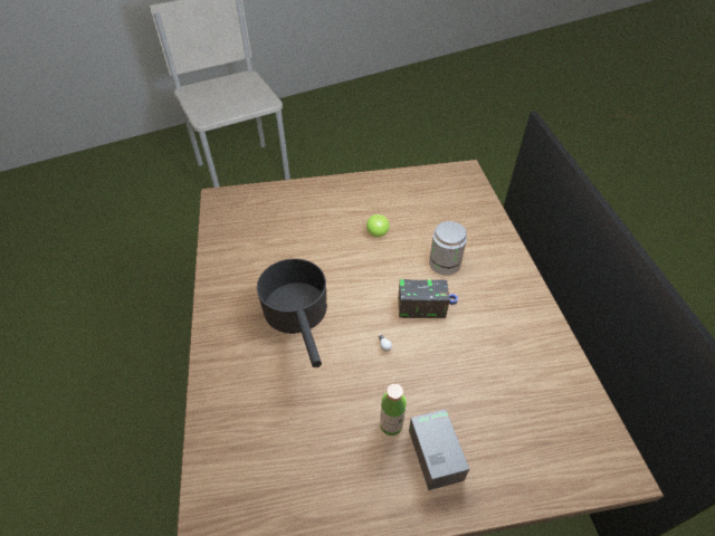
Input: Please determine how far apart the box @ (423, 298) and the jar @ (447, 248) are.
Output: Roughly 0.16 m.
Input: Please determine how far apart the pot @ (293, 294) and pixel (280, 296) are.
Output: Roughly 0.03 m.
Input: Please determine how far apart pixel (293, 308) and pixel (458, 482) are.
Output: Roughly 0.57 m.
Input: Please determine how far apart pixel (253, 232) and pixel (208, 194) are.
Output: Roughly 0.24 m.
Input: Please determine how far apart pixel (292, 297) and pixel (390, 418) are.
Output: Roughly 0.45 m.
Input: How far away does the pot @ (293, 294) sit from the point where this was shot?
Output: Roughly 1.29 m.
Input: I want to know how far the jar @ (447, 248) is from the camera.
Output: Roughly 1.26 m.
